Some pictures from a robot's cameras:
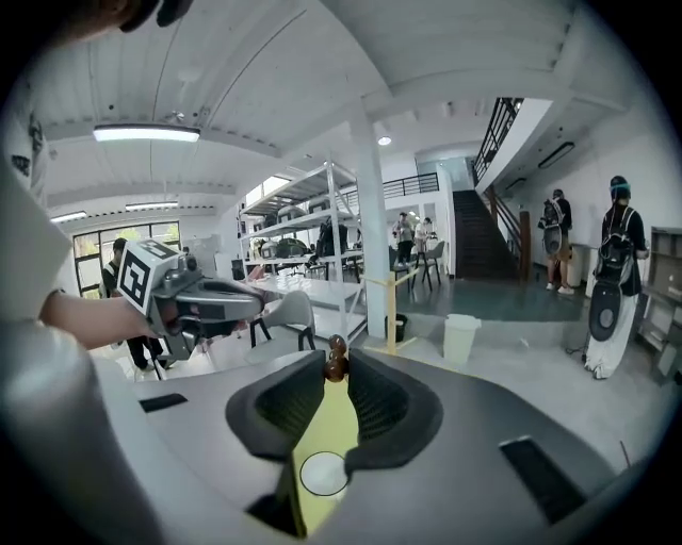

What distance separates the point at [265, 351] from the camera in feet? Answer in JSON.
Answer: {"value_ft": 3.4}
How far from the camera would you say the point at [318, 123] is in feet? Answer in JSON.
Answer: {"value_ft": 5.8}
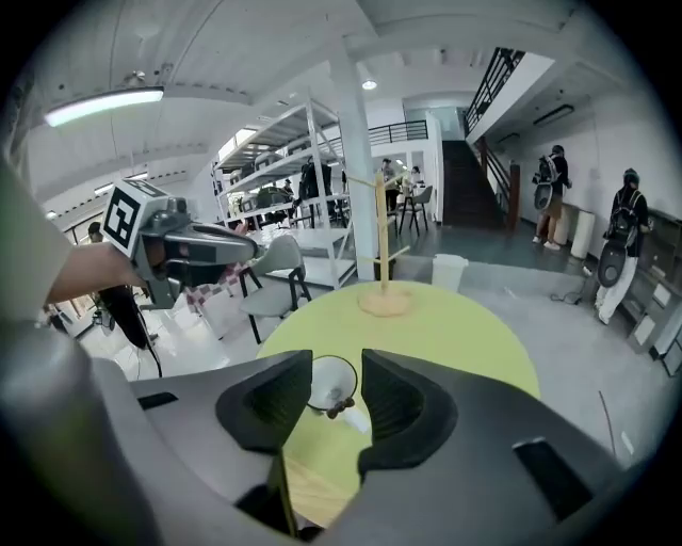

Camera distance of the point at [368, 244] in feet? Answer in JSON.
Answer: {"value_ft": 5.9}
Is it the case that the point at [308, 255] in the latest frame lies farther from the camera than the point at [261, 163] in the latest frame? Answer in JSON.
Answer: {"value": true}
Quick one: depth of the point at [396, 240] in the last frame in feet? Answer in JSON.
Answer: {"value_ft": 7.7}
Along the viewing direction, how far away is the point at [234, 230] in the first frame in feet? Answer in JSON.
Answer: {"value_ft": 16.0}
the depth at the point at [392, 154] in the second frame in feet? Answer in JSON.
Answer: {"value_ft": 17.9}
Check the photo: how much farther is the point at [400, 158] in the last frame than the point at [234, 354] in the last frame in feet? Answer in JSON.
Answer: {"value_ft": 14.0}
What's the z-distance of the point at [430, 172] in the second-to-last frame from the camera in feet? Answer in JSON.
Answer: {"value_ft": 19.9}
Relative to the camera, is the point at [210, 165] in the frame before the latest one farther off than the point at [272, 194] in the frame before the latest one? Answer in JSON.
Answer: {"value": true}
